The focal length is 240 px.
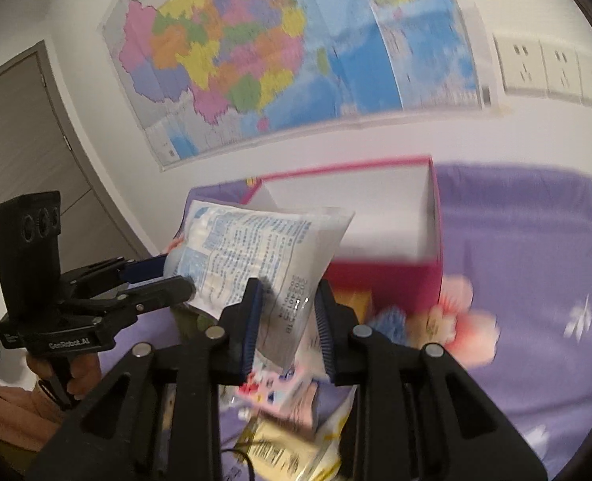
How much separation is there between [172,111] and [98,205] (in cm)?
101.7

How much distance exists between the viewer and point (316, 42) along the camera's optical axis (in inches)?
11.42

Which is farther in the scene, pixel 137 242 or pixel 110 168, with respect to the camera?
pixel 137 242

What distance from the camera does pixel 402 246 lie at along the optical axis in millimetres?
314

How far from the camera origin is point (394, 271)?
19.4 centimetres

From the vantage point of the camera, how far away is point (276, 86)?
377 mm

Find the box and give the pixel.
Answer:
(434, 234)

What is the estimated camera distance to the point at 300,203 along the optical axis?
42.5 centimetres

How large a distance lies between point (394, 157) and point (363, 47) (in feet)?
0.633

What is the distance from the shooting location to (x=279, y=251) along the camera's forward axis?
128 millimetres

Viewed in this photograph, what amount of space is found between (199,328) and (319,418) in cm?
17.8

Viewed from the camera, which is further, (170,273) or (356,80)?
(356,80)

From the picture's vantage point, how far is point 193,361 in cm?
6.4

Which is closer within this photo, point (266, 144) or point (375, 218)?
point (375, 218)

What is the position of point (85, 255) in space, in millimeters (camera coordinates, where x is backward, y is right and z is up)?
(-1027, -1225, -111)

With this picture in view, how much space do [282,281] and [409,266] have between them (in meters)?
0.116

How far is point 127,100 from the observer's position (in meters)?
0.576

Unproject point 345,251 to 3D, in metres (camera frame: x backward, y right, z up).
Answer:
(-0.346, 0.071, -0.016)
